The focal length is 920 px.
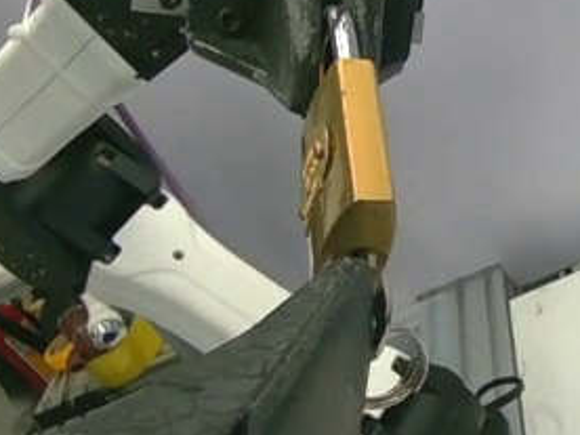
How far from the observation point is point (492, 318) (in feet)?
2.687

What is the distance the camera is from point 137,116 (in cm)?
82.9

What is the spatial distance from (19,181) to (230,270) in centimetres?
12.7

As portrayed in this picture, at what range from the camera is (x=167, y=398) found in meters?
0.095

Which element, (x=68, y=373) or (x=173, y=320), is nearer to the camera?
(x=173, y=320)

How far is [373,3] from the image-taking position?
0.187 meters

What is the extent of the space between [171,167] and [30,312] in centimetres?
100.7

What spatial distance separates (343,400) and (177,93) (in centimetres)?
69.8

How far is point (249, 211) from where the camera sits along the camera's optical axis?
0.871 metres

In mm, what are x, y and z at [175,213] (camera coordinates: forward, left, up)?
(585, 66, 3)

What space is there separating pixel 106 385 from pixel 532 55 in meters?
0.632

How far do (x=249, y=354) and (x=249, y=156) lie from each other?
2.414 ft

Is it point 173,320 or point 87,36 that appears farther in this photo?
point 173,320

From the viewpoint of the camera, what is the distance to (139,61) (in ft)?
1.330

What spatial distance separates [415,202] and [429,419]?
30.6cm

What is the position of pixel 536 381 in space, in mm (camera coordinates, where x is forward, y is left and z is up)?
(736, -202, -136)

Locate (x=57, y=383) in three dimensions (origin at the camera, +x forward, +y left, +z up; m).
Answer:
(1.180, 0.264, -0.195)

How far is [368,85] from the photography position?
167mm

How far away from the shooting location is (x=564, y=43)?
737 mm

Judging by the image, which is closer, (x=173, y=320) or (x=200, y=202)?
(x=173, y=320)

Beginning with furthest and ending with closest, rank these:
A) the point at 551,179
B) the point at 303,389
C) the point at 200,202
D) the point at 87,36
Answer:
1. the point at 200,202
2. the point at 551,179
3. the point at 87,36
4. the point at 303,389

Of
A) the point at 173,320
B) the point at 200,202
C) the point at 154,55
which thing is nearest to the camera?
the point at 154,55

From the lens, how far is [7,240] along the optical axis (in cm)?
57.0
